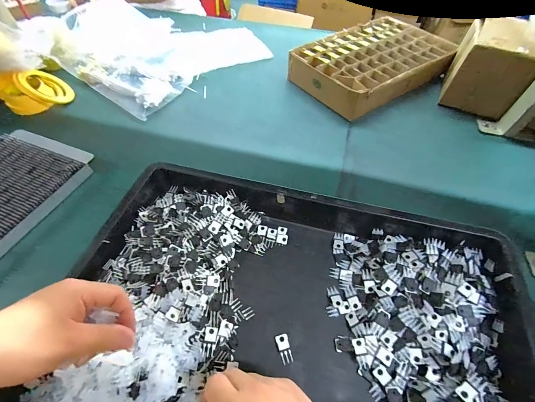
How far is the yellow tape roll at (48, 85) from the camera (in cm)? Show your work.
Opposite edges: (13, 76), (75, 97)
True size ≈ 16.0 cm
Size in pixels = √((75 − 13)² + (97 − 76)²) = 65 px
Focal length ≈ 270 px
Depth = focal length × true size ÷ size in pixels = 270 × 16.0 ÷ 65 = 66.5 cm
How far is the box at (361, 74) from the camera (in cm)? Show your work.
Opposite edges: (306, 93), (447, 40)
True size ≈ 41.0 cm
Size in pixels = √((447 − 306)² + (93 − 40)²) = 151 px
Depth = focal length × true size ÷ size in pixels = 270 × 41.0 ÷ 151 = 73.3 cm
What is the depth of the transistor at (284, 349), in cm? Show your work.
Opposite edges: (280, 334), (288, 364)
True size ≈ 4.0 cm
Size in pixels = √((288 − 280)² + (364 − 334)²) = 31 px
Depth = focal length × true size ÷ size in pixels = 270 × 4.0 ÷ 31 = 34.8 cm
